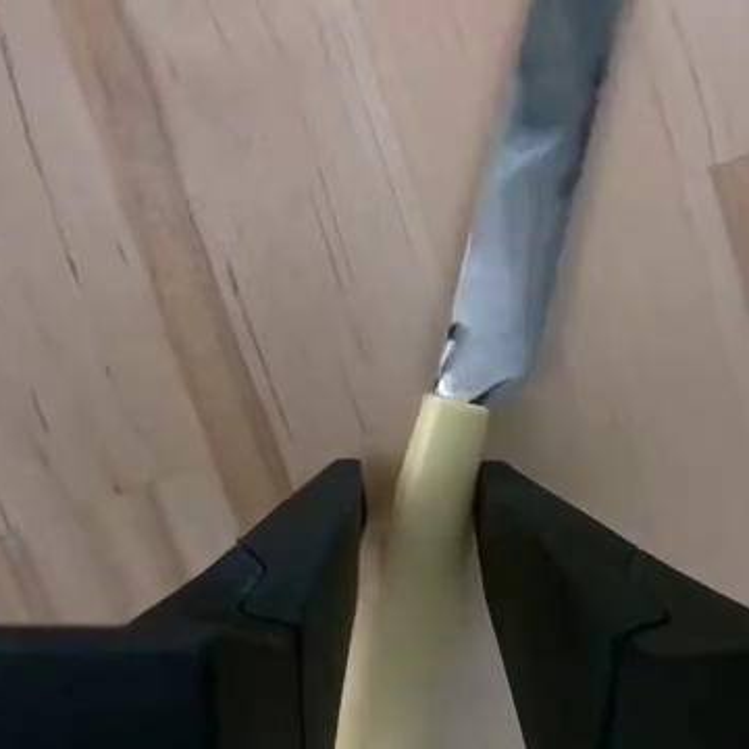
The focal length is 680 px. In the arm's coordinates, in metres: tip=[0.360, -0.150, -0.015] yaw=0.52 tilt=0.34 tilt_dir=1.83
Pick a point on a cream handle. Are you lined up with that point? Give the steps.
Cream handle: at (404, 646)
Going straight down, the gripper lands at: (422, 498)
Offset right in the picture ≈ -0.005 m
Offset up in the picture ≈ -0.019 m
Picture right, in the arm's axes = (cos(yaw), sin(yaw)) = (cos(0.52), sin(0.52)) = (0.868, 0.497)
Picture up, in the arm's axes = (-sin(yaw), cos(yaw)) = (-0.497, 0.868)
Move = offset right * picture right + offset up * picture up = -0.005 * (0.868, 0.497) + (-0.019) * (-0.497, 0.868) = (0.005, -0.019) m
Target = tip + move = (0.360, -0.150) + (0.005, -0.019) = (0.365, -0.169) m
Distance to move = sqrt(0.005^2 + (-0.019)^2) = 0.01965 m
Lined up (within 0.02 m)? 0.01965 < 0.02, so yes
